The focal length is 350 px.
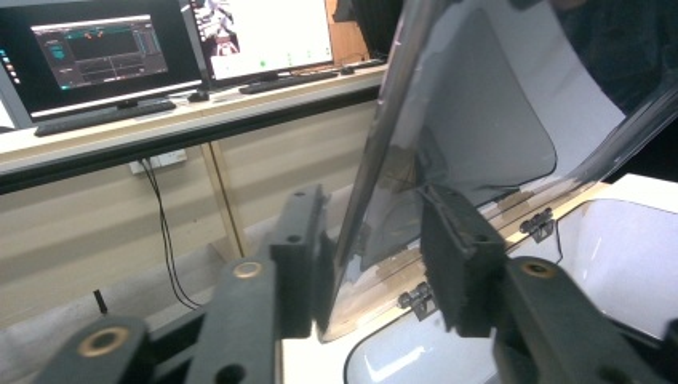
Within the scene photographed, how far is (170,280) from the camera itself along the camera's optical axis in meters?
1.54

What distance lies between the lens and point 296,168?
1470mm

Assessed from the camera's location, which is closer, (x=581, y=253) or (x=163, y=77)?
(x=581, y=253)

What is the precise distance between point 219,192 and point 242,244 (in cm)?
24.8

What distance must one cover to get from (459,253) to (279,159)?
137.2 centimetres

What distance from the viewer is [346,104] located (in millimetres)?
1071

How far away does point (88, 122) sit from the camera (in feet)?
3.93

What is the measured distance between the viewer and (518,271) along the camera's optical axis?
67 mm

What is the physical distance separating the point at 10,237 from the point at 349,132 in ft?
3.95

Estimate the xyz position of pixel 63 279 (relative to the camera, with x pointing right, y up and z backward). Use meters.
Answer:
(-0.869, -0.272, -1.082)

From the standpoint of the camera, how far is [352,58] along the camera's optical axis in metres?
1.88

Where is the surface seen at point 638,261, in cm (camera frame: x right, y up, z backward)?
(20.6, -4.8, -23.7)

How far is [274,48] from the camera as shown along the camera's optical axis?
1552mm

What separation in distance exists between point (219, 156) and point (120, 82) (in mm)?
494

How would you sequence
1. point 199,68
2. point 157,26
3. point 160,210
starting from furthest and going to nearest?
point 199,68
point 157,26
point 160,210

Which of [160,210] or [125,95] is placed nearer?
[160,210]

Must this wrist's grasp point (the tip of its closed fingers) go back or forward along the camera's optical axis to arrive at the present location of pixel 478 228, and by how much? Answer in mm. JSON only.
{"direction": "back", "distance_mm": 34}

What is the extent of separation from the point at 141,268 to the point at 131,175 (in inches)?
13.19

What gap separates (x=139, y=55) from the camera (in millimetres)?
1321

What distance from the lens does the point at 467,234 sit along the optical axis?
7.7cm

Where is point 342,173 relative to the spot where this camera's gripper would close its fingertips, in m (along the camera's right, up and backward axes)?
(0.006, 0.095, -1.497)

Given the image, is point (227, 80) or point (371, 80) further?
point (227, 80)

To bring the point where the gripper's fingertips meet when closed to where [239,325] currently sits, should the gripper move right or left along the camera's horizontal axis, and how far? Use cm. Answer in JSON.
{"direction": "left", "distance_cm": 2.6}

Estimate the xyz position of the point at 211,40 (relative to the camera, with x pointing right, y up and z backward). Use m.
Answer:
(-0.525, 0.623, -1.419)

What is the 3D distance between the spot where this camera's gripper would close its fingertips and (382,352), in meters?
0.09

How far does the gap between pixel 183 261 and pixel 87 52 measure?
3.063ft

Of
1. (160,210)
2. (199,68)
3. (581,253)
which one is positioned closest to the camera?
(581,253)
